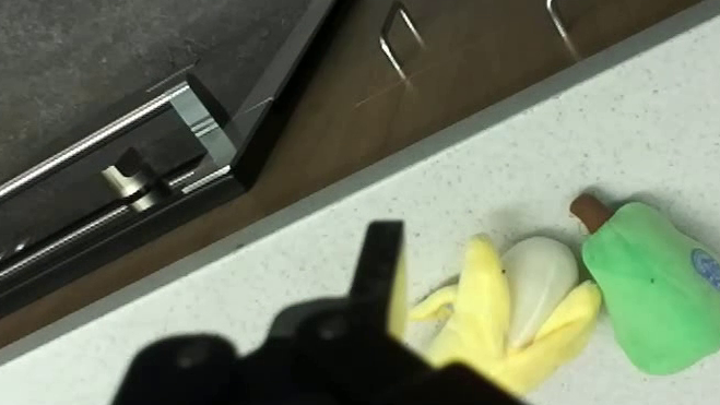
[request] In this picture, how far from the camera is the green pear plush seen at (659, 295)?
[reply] 37.2 centimetres.
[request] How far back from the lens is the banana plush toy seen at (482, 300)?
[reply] 39.0 centimetres.
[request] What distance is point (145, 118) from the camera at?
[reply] 78.3 centimetres.
